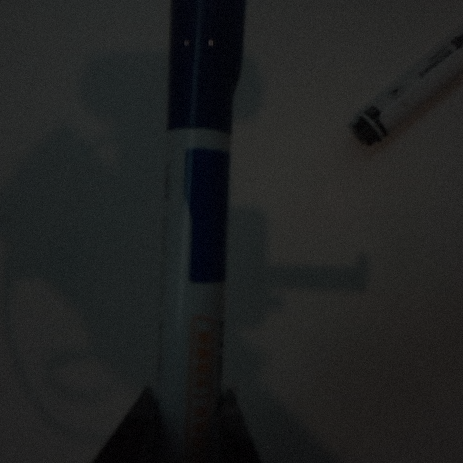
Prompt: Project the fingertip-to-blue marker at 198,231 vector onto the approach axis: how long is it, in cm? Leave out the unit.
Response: 0.7

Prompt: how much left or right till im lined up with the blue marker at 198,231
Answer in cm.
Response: 0.3 to the right

